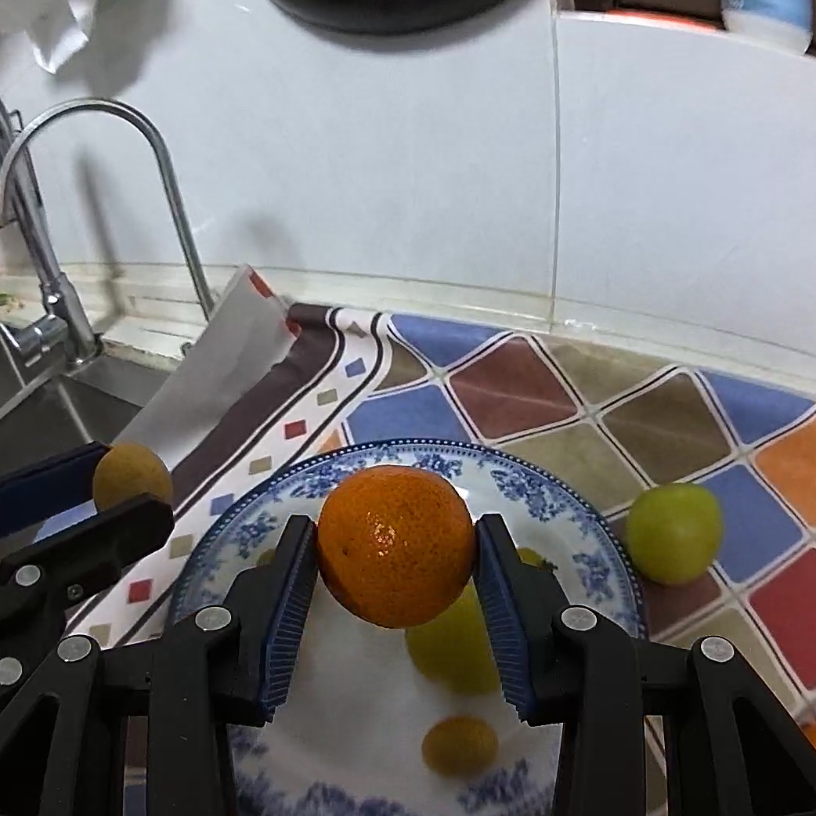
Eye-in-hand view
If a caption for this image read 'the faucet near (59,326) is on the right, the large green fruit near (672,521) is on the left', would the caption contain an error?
yes
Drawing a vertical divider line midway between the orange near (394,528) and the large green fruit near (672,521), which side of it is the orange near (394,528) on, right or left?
left
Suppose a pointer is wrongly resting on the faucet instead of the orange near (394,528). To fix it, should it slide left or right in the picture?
right
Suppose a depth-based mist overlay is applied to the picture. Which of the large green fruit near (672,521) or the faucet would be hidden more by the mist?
the faucet
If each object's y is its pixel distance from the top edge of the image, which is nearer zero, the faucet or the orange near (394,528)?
the faucet
